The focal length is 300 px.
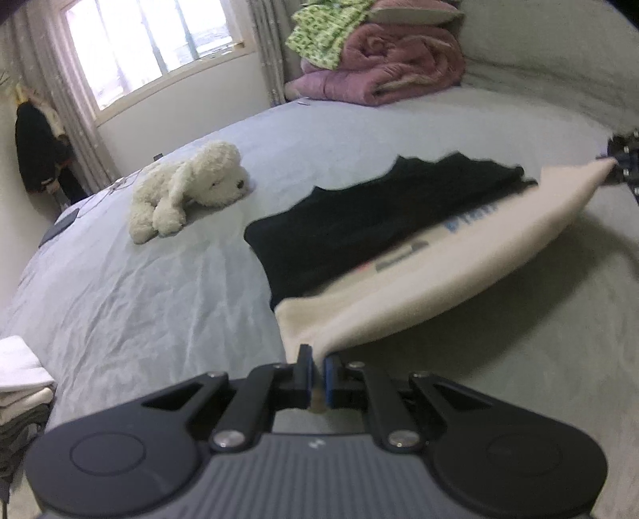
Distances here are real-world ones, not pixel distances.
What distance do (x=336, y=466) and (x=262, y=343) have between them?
223 mm

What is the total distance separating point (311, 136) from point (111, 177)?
2111 millimetres

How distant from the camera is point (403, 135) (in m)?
0.586

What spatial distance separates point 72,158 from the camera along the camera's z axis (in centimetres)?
167.1

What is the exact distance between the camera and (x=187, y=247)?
445 millimetres

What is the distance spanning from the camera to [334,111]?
91.5 cm

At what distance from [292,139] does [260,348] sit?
0.666 m

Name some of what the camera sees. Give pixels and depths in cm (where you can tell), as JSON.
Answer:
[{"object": "window", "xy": [160, 44]}, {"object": "bed", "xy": [160, 280], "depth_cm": 39.7}, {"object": "lifted cream garment", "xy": [459, 256], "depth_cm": 16.5}]

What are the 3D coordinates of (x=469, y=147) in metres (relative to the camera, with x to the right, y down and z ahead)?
(0.292, -0.254, 0.476)

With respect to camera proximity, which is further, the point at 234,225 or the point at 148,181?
the point at 148,181

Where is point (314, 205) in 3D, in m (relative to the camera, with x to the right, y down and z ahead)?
(-0.003, -0.098, 0.381)

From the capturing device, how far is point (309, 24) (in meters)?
0.900

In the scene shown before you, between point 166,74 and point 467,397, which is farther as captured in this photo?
point 166,74

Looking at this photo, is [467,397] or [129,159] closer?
[467,397]

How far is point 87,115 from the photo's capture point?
158.8 centimetres

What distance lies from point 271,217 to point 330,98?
97.9cm

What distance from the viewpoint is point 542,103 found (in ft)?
1.946

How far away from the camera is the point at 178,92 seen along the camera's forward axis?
188.0 centimetres
